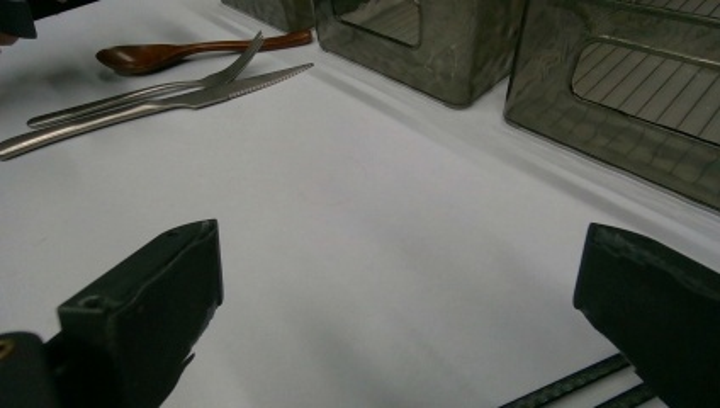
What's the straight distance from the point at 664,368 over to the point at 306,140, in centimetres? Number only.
20.2
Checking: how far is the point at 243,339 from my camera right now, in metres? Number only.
0.153
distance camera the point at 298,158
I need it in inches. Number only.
8.8
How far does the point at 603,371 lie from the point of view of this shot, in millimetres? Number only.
129
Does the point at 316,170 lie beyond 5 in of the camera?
Yes
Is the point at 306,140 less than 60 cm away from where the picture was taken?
Yes
